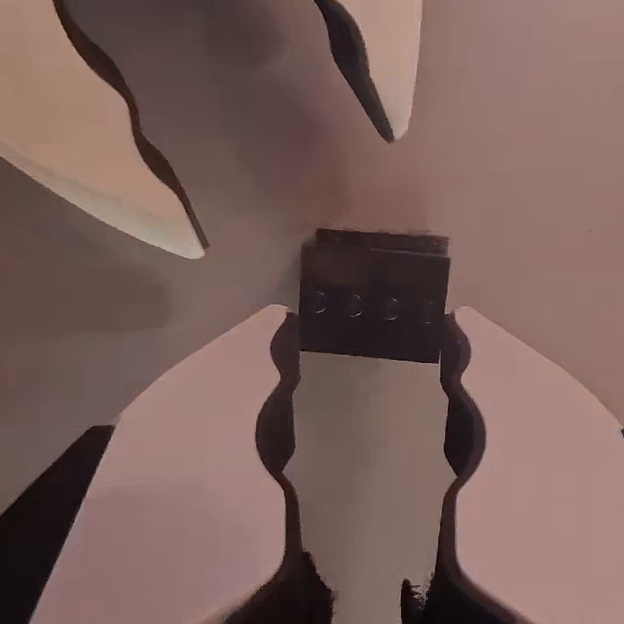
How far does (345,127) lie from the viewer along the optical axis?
0.592ft

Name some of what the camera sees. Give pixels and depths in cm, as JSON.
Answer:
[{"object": "black studded brick", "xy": [372, 319], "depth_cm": 14.0}]

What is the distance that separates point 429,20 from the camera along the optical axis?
0.574 ft

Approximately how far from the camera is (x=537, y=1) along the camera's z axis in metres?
0.173

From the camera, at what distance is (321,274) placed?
0.458 ft

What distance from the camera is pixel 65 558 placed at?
0.247 feet

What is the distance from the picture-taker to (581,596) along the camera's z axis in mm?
65
